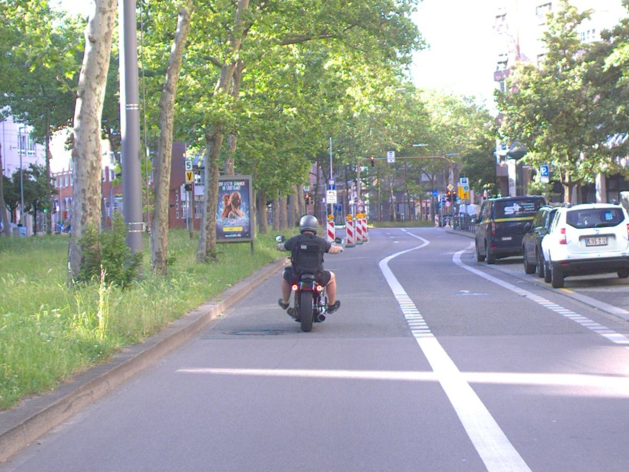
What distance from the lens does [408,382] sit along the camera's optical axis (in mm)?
16957

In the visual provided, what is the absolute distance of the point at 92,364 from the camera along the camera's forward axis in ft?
54.0

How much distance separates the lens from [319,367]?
19.1 meters

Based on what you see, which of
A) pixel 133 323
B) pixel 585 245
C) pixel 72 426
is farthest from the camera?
pixel 585 245

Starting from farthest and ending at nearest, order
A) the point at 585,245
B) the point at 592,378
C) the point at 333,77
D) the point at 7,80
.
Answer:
the point at 7,80, the point at 333,77, the point at 585,245, the point at 592,378

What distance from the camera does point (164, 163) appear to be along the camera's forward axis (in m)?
36.2

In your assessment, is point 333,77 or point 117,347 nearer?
point 117,347

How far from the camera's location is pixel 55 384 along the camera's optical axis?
14211 mm

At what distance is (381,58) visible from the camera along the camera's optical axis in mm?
58810

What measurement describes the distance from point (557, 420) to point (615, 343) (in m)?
8.46

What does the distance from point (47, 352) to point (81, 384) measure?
1.37 feet

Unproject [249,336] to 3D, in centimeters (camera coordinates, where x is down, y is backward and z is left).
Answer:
(135, -2440, 88)

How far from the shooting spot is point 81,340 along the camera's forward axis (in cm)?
1672

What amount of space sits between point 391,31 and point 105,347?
3954 centimetres

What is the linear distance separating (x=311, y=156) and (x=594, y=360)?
5009 centimetres

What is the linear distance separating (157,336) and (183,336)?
117 centimetres

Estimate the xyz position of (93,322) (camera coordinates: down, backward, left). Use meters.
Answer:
(0.89, -18.79, 2.31)

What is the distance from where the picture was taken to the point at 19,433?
1176 cm

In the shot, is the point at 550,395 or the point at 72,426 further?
the point at 550,395

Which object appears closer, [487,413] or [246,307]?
[487,413]

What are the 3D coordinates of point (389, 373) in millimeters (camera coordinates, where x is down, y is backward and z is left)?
(1385, -18111, -755)

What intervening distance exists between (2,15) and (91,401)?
49046 millimetres

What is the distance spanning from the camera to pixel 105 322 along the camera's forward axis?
64.1 feet
